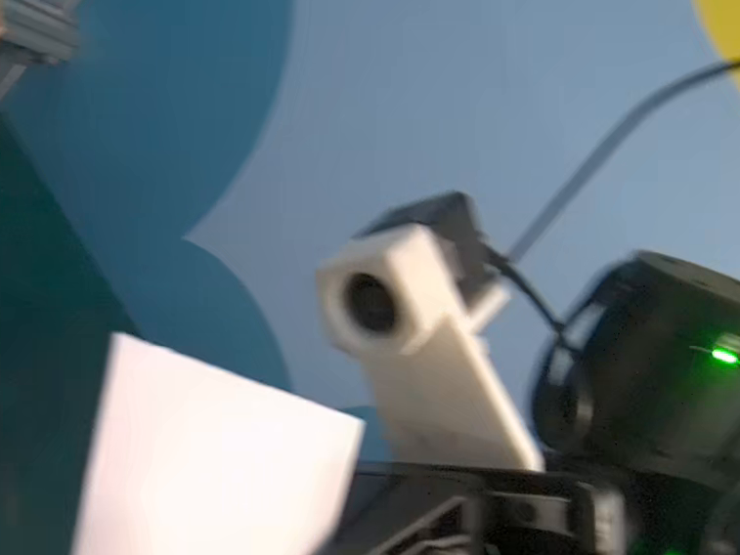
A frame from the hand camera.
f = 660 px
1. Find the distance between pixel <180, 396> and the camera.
Close to 5.9 inches.
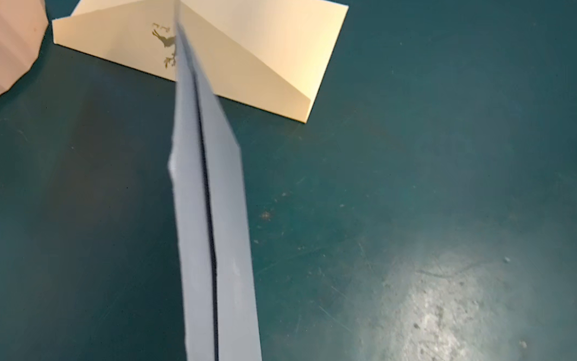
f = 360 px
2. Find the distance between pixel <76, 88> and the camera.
Close to 10.3 inches.
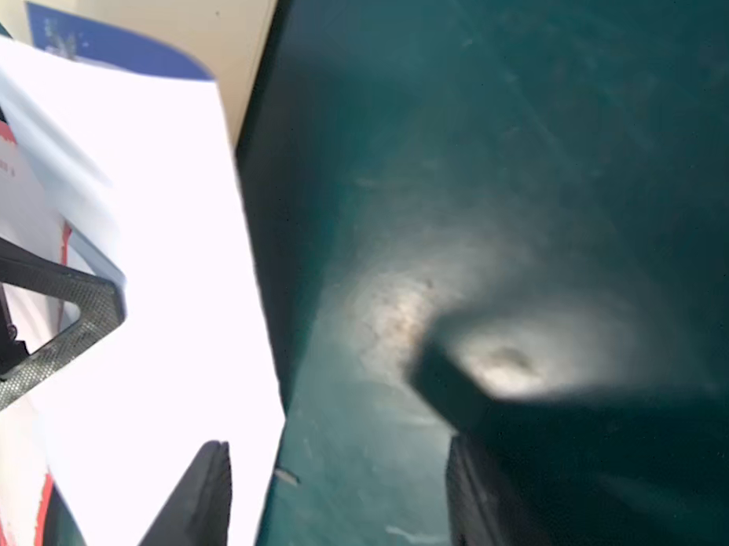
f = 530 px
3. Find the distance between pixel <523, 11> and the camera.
Close to 3.3 inches.
